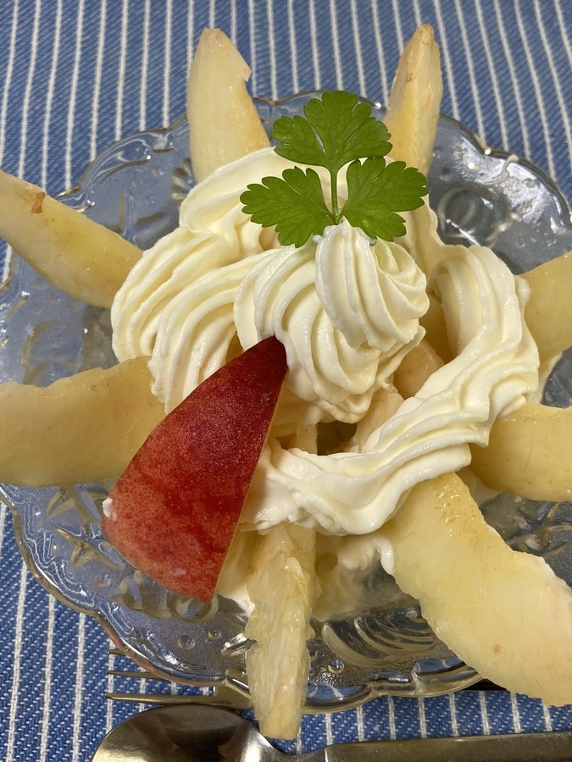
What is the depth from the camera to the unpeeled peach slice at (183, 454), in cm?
18.0
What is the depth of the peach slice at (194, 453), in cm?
18.0
